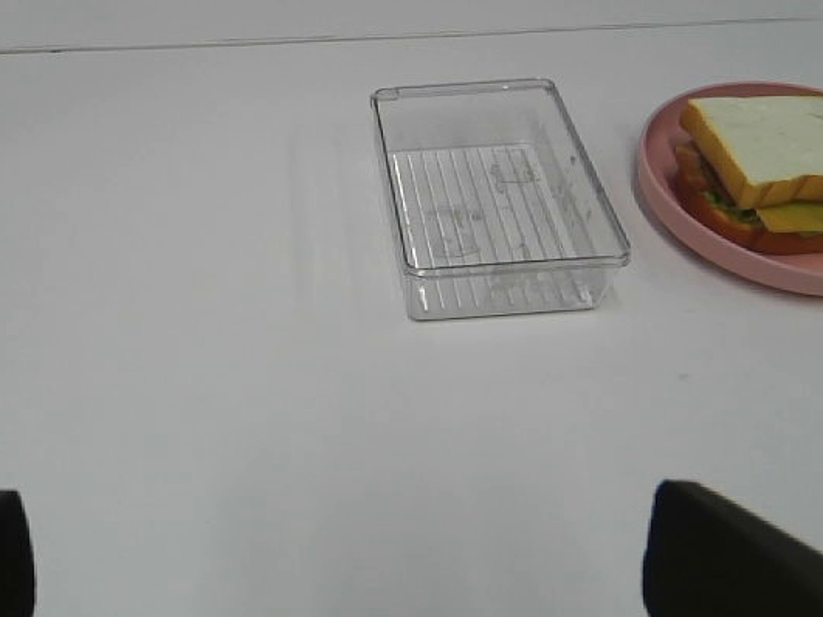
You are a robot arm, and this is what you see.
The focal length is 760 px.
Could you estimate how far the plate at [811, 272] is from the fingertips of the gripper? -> about 17.6 in
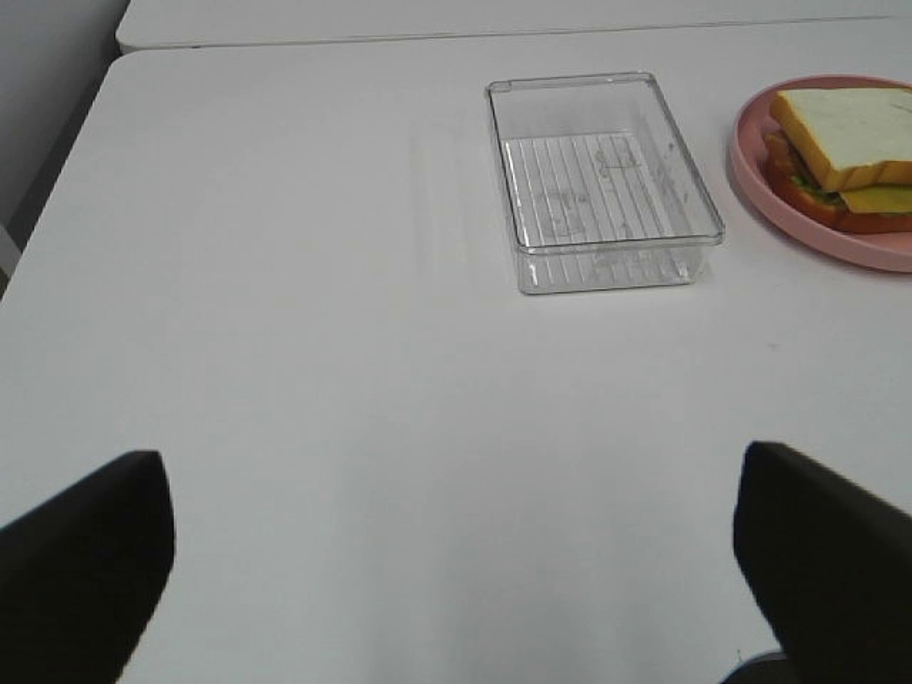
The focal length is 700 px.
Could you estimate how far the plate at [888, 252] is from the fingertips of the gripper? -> about 17.5 in
